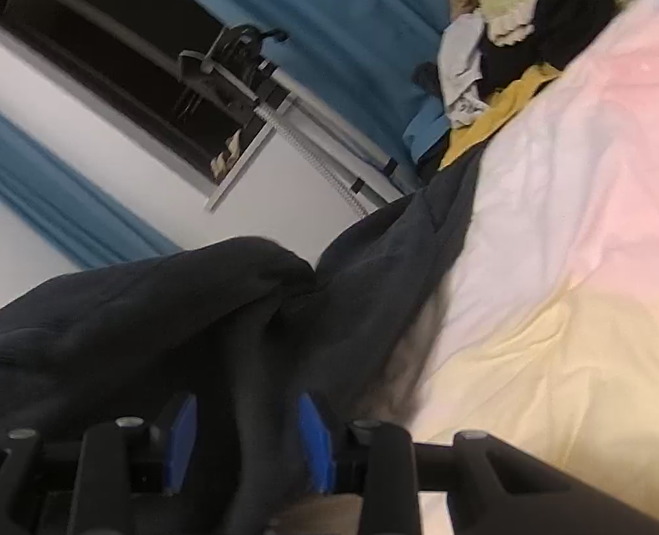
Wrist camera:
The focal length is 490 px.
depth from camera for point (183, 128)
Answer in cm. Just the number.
188.2
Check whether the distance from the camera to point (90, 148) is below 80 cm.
No.
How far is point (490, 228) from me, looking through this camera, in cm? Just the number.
43.3
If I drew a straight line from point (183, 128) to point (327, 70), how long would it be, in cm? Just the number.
74.4
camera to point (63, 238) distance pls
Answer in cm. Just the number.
201.6
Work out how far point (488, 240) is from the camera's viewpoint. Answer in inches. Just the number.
16.7
